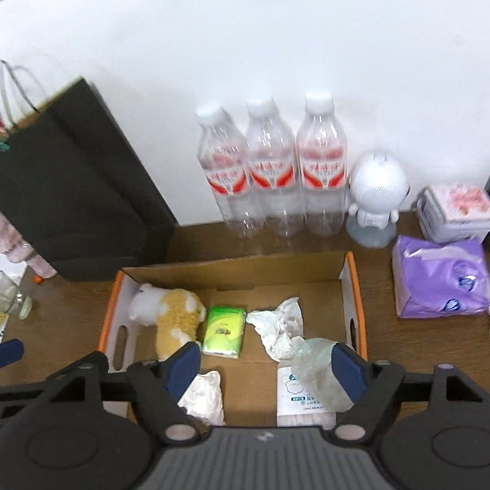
Q1. How wide should I open the fingers to get around the green tissue pack near <224, 330>? In inches, please.
A1. 2.1

Q2. Which is nearer to us in this shot, the white robot speaker or the white packet?
A2. white packet

Q3. At what distance from the camera does the green tissue pack near <224, 330> appear? In inches, please.
A3. 14.6

